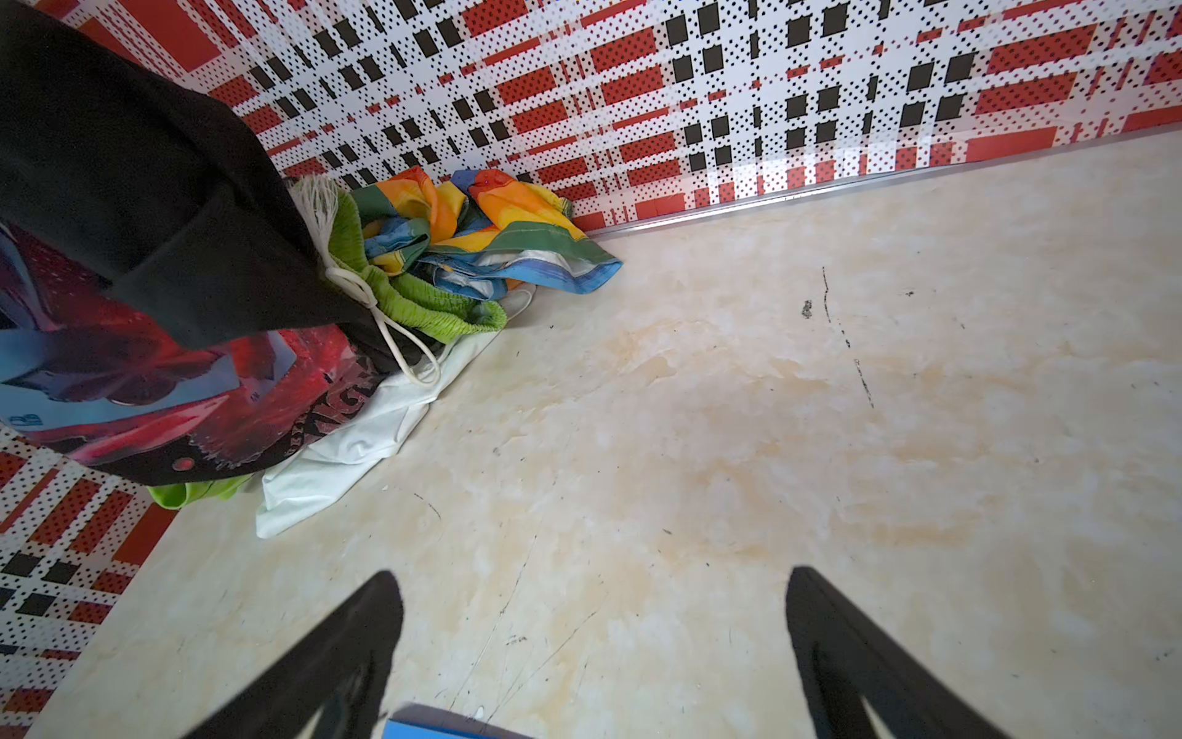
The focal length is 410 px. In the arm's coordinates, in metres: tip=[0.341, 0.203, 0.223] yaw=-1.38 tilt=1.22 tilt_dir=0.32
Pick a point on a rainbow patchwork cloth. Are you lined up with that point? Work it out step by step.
Rainbow patchwork cloth: at (478, 232)
Where the gripper would land, going straight down: (713, 693)
Offset right in the image: about -0.167 m
Offset up in the image: about 0.373 m
Image right, in the arm's axes = (cos(yaw), sin(yaw)) = (cos(-1.38), sin(-1.38)) = (0.190, -0.982)
Image up, in the arm's axes = (-sin(yaw), cos(yaw)) = (0.982, 0.190)
Move = offset right * image right + offset up * image up = -0.167 * (0.190, -0.982) + 0.373 * (0.982, 0.190) = (0.335, 0.235) m
New position = tip + move = (0.341, 0.203) + (0.335, 0.235) = (0.676, 0.438) m
Length of the move = sqrt(0.335^2 + 0.235^2) = 0.409 m
Lined up (within 0.02 m)? 0.409 >= 0.02, so no
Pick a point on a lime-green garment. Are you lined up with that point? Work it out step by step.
Lime-green garment: at (449, 316)
Where the gripper would land, going straight down: (713, 693)
Offset right in the image: about -0.193 m
Offset up in the image: about 0.281 m
Image right, in the arm's axes = (cos(yaw), sin(yaw)) = (cos(-1.38), sin(-1.38)) = (0.190, -0.982)
Image up, in the arm's axes = (-sin(yaw), cos(yaw)) = (0.982, 0.190)
Move = offset right * image right + offset up * image up = -0.193 * (0.190, -0.982) + 0.281 * (0.982, 0.190) = (0.239, 0.243) m
New position = tip + move = (0.341, 0.203) + (0.239, 0.243) = (0.580, 0.446) m
Length of the move = sqrt(0.239^2 + 0.243^2) = 0.341 m
Lined up (within 0.02 m)? 0.341 >= 0.02, so no
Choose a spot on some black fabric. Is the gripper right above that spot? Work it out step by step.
Black fabric: at (141, 180)
Where the gripper would land, going straight down: (713, 693)
Offset right in the image: about -0.217 m
Offset up in the image: about 0.180 m
Image right, in the arm's axes = (cos(yaw), sin(yaw)) = (cos(-1.38), sin(-1.38)) = (0.190, -0.982)
Image up, in the arm's axes = (-sin(yaw), cos(yaw)) = (0.982, 0.190)
Move = offset right * image right + offset up * image up = -0.217 * (0.190, -0.982) + 0.180 * (0.982, 0.190) = (0.136, 0.247) m
New position = tip + move = (0.341, 0.203) + (0.136, 0.247) = (0.477, 0.450) m
Length of the move = sqrt(0.136^2 + 0.247^2) = 0.282 m
Lined up (within 0.02 m)? 0.282 >= 0.02, so no
